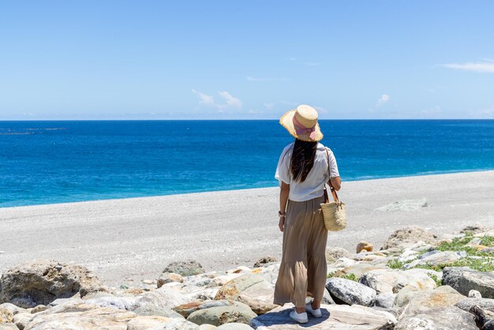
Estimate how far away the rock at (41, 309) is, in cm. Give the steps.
Opposite edges: (30, 311), (49, 306)
Real span ≈ 29.8 cm
Apparent span = √((49 − 30)² + (311 − 306)²) = 20 px
Focal length ≈ 560 px
Depth = focal length × real span / apparent span = 560 × 29.8 / 20 = 834.4 cm
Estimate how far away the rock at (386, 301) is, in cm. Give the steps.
Opposite edges: (374, 300), (394, 300)
Real span ≈ 25.4 cm
Apparent span = 394 − 374 = 20 px
Depth = focal length × real span / apparent span = 560 × 25.4 / 20 = 711.2 cm
